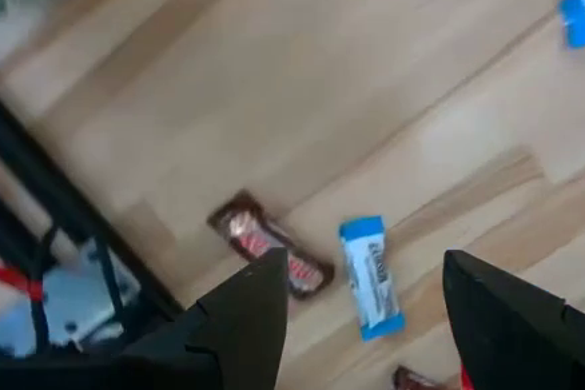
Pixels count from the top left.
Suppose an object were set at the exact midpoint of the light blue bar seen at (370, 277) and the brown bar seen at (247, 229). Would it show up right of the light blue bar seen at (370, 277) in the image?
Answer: no
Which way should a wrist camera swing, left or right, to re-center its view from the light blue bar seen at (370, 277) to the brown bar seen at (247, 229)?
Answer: left
